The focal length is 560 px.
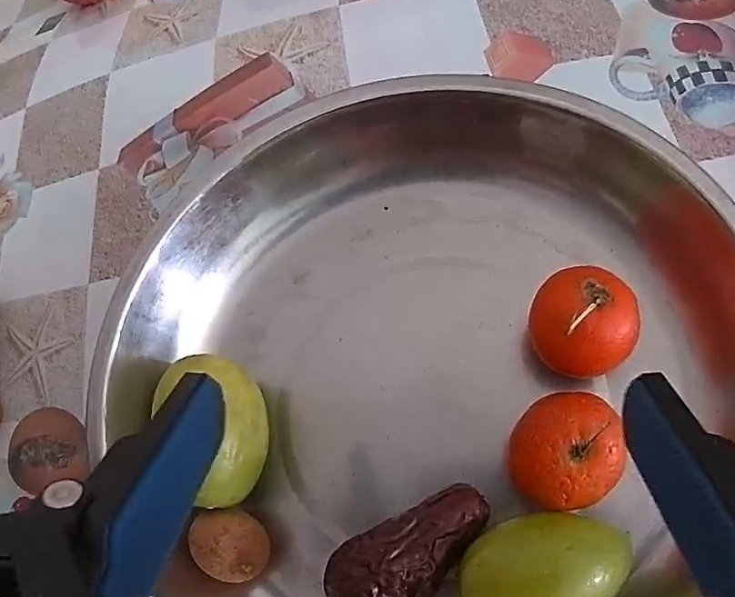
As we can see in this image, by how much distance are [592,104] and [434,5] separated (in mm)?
106

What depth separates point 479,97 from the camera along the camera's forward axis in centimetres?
19.0

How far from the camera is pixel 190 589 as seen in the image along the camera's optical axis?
0.525 feet

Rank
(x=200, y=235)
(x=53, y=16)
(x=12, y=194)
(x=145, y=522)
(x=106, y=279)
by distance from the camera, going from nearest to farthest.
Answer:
1. (x=145, y=522)
2. (x=200, y=235)
3. (x=106, y=279)
4. (x=12, y=194)
5. (x=53, y=16)

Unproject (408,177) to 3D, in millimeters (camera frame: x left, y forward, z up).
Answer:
(-16, 213, 47)

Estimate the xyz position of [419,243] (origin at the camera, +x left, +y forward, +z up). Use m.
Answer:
(-0.019, 0.207, 0.021)

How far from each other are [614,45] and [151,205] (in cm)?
22.3

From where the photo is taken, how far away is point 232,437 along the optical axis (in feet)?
0.535

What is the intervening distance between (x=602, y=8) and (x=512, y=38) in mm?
50

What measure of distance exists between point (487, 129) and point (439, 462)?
121 millimetres

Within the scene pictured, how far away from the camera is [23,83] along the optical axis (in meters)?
0.289

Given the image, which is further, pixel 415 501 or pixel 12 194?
pixel 12 194

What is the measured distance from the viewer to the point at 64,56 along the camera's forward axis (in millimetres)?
287

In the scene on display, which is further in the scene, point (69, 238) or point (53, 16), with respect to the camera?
point (53, 16)

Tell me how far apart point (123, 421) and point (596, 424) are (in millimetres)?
151

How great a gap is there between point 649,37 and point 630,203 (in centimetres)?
9.8

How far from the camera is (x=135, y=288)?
7.38 inches

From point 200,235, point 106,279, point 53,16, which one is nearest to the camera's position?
point 200,235

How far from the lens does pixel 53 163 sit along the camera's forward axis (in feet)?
0.855

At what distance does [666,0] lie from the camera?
0.215 metres

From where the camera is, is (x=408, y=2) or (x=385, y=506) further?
(x=408, y=2)

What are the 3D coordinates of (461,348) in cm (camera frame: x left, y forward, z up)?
(-3.2, 19.2, -1.8)

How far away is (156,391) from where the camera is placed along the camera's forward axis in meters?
0.190
